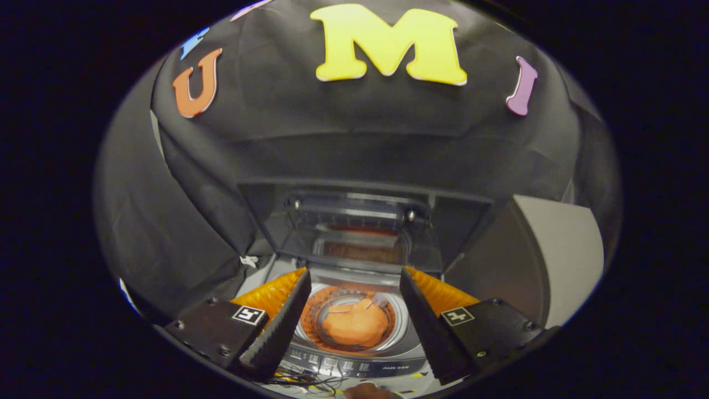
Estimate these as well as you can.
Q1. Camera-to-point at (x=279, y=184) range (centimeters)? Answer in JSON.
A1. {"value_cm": 20.3}

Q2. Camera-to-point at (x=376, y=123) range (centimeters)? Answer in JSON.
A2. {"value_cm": 41.3}

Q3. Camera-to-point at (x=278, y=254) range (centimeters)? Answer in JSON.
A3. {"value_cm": 34.3}

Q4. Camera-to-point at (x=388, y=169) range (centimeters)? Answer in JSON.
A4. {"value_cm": 51.0}

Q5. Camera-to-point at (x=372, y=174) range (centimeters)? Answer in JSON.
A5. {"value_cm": 52.4}

